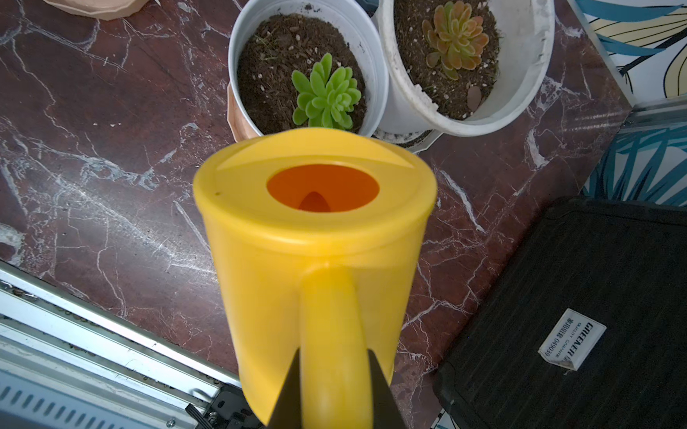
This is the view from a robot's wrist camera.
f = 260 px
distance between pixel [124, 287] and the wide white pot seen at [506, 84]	46cm
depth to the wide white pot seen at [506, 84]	27cm
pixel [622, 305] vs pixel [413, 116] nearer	pixel [413, 116]
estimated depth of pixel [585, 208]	40cm
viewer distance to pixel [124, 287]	29cm
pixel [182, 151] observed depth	29cm
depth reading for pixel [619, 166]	52cm
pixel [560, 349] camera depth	32cm
